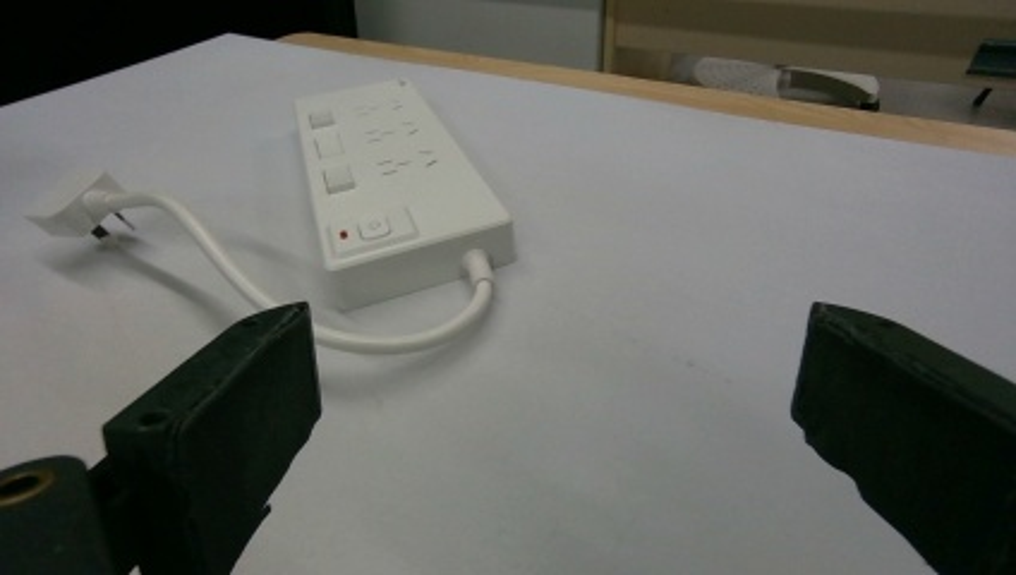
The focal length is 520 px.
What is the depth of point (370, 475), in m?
0.17
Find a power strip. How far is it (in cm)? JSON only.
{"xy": [408, 207], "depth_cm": 25.0}
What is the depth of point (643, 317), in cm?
22.0
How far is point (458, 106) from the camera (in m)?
0.40
